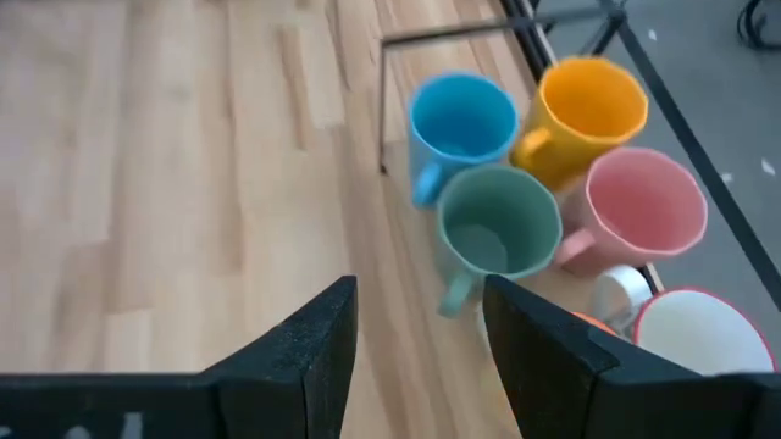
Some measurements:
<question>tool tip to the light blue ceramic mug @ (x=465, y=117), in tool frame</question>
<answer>57 mm to the right; 20 mm up; 267 mm forward.</answer>
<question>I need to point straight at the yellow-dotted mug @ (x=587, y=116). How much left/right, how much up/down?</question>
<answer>172 mm to the right; 20 mm up.</answer>
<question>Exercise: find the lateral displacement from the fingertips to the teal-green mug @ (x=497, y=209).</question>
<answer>78 mm to the right.</answer>
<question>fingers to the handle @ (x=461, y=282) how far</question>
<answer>173 mm.</answer>
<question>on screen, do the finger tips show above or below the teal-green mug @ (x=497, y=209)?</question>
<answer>Below.</answer>
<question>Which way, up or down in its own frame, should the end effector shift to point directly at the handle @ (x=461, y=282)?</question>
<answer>Down.</answer>
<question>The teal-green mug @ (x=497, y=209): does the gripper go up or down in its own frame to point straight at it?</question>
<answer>Down.</answer>
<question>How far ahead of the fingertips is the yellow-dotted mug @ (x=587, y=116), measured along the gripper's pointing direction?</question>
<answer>276 mm.</answer>
